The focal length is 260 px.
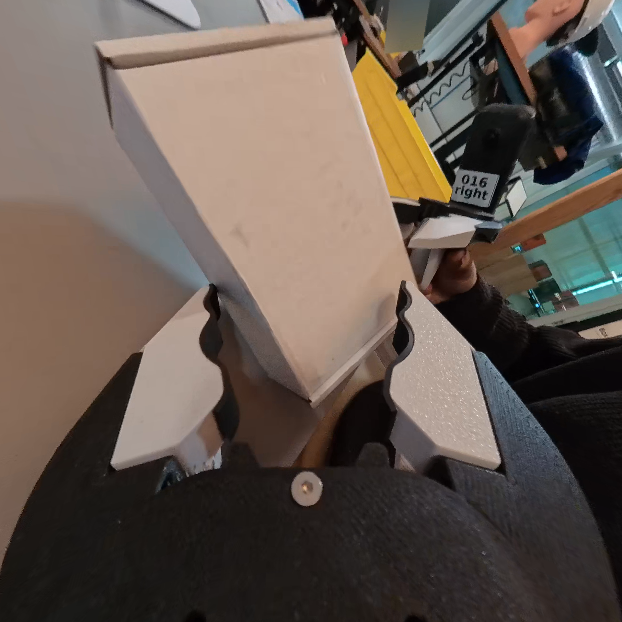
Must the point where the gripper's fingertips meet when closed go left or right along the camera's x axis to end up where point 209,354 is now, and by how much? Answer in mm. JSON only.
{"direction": "left", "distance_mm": 36}

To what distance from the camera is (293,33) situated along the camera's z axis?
0.109 meters

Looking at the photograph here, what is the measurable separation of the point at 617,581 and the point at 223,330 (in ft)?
0.906

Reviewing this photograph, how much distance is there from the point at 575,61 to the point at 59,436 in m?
1.934

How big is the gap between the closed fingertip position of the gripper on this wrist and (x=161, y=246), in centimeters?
9.3

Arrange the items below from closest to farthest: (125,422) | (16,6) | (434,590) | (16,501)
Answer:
1. (434,590)
2. (125,422)
3. (16,501)
4. (16,6)

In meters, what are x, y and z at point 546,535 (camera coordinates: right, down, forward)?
(0.043, 0.041, 0.048)

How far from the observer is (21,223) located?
11.4 centimetres

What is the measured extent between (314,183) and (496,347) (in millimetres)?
374

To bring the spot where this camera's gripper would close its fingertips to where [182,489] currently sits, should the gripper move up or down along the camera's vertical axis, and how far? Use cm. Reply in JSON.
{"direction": "down", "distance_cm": 4.9}

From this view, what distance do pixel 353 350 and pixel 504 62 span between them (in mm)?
1877

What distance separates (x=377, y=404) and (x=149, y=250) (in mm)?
287

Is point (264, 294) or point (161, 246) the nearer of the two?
point (264, 294)

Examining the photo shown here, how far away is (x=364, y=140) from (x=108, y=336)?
16.0 cm

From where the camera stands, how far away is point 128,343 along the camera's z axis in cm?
12.5

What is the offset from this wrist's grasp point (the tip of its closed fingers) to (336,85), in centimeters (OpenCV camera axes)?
(1.2, -9.3, -2.8)

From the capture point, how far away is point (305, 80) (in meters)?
0.114

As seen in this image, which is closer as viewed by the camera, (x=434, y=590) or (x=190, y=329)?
(x=434, y=590)

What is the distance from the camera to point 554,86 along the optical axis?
1.148 metres

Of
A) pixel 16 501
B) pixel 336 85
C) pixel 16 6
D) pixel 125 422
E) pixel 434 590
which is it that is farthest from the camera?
pixel 16 6

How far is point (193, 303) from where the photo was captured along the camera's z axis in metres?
0.112

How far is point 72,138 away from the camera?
143mm

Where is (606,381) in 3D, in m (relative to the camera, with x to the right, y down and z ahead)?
(0.316, 0.075, 0.279)

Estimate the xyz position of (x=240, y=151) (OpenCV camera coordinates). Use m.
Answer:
(-0.027, -0.062, 0.101)

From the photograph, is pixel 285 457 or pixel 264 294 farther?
pixel 285 457

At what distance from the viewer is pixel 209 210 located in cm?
9.6

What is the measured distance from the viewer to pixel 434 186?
1.458ft
